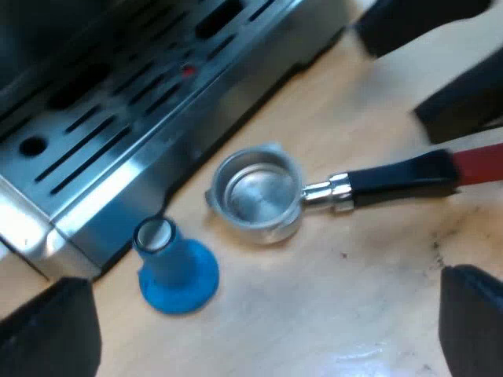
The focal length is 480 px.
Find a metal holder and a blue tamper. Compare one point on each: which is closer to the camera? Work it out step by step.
Metal holder: pixel (260, 192), depth ≈ 32.2 cm
Blue tamper: pixel (177, 271), depth ≈ 27.4 cm
Depths: 27.4 < 32.2
Closer to the camera: blue tamper
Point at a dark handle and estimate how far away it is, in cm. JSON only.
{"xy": [401, 177], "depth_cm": 31.2}
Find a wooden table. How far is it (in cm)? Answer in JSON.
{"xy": [330, 314], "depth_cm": 29.6}
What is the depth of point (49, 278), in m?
0.294
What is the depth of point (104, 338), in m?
0.299
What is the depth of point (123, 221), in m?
0.304
